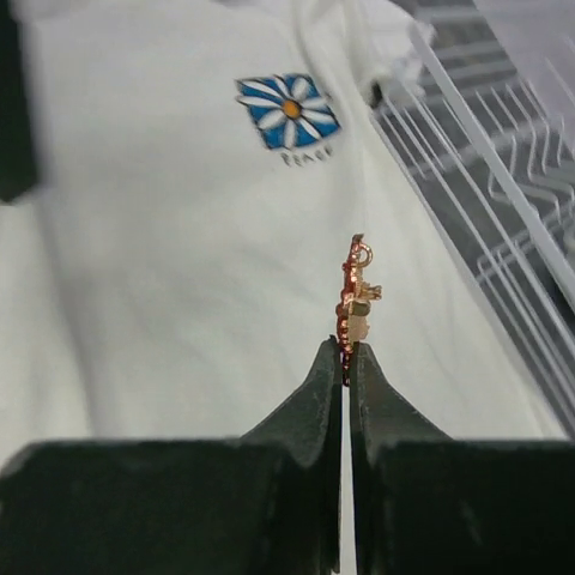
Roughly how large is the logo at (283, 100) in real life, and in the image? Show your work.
True span ≈ 7.0 cm
Edges: (268, 76), (310, 145)
Apparent span = √((310 − 268)² + (145 − 76)²) = 81 px
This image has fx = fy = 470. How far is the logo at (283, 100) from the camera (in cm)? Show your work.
Depth = focal length × true span / apparent span = 470 × 7.0 / 81 = 40.6 cm
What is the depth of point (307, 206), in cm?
36.6
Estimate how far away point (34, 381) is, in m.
0.236
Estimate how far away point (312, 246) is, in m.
0.355
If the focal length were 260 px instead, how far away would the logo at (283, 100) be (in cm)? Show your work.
Depth = focal length × true span / apparent span = 260 × 7.0 / 81 = 22.5 cm
